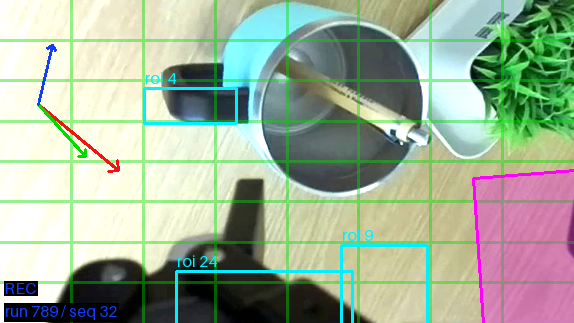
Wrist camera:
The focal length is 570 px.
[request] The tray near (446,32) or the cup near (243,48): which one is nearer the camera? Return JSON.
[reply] {"estimate": "cup"}
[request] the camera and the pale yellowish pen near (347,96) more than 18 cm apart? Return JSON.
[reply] {"estimate": true}
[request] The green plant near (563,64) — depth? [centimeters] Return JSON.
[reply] {"estimate_cm": 32.1}
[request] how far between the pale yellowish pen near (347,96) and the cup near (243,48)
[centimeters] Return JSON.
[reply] {"estimate_cm": 6.0}
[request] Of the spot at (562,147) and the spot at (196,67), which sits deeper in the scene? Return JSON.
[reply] {"estimate": "spot at (562,147)"}
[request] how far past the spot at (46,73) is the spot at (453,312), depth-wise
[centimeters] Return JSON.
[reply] {"estimate_cm": 15.1}
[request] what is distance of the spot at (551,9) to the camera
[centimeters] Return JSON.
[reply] {"estimate_cm": 32.3}
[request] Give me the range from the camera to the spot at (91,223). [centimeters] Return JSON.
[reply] {"estimate_cm": 36.9}
